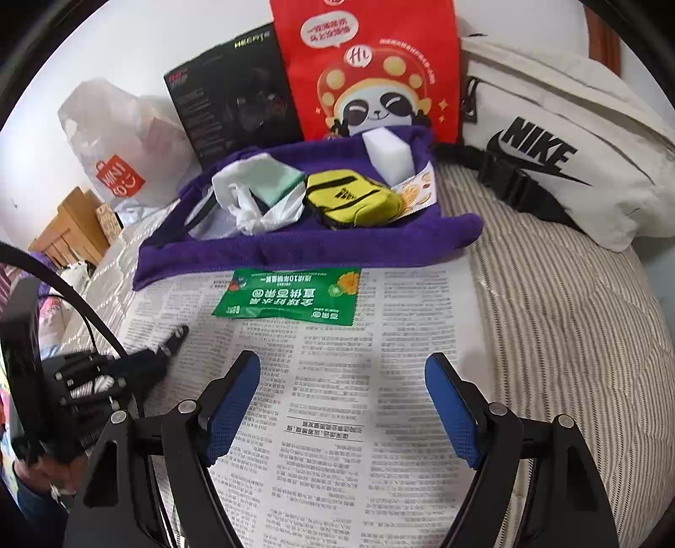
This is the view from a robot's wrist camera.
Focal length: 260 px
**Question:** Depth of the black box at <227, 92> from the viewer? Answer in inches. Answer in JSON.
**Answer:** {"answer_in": 11.1}

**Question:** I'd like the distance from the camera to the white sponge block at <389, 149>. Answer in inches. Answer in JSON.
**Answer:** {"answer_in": 9.5}

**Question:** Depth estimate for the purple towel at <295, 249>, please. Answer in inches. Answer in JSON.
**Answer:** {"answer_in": 8.3}

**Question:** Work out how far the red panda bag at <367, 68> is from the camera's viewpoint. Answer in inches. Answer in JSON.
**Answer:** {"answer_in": 9.5}

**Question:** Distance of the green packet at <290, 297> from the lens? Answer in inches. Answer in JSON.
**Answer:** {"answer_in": 8.3}

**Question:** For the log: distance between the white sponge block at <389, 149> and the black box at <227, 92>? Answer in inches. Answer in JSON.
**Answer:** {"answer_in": 10.7}

